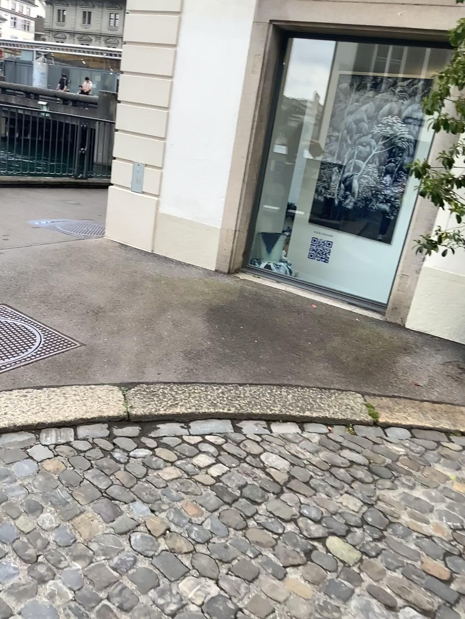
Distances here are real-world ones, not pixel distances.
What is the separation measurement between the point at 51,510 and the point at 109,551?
11.7 inches

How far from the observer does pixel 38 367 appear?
2826 millimetres

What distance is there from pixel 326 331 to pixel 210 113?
7.58ft

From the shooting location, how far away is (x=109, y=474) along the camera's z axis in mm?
2125

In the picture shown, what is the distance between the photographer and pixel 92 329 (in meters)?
3.38

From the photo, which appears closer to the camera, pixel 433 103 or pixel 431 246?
pixel 431 246

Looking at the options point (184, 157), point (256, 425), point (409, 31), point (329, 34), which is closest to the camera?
point (256, 425)

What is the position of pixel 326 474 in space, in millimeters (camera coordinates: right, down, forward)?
(431, 776, 2330)

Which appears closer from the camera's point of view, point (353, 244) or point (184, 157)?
point (353, 244)

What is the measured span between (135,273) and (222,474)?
269cm

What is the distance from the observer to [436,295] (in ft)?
13.2

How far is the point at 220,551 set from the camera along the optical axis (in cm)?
180

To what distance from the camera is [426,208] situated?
398 centimetres

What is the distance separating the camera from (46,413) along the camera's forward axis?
245 centimetres

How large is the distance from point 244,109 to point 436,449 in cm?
326

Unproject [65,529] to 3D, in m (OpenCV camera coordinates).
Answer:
(-0.58, 0.80, 1.81)

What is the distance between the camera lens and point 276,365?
327cm

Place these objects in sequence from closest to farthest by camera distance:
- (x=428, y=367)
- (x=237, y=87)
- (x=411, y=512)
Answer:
(x=411, y=512) < (x=428, y=367) < (x=237, y=87)

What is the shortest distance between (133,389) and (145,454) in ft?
1.79

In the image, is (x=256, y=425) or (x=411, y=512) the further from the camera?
(x=256, y=425)

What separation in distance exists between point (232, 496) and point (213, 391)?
2.80 feet

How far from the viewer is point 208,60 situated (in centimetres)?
465

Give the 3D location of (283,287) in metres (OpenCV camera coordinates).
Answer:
(0.47, -0.14, 4.71)
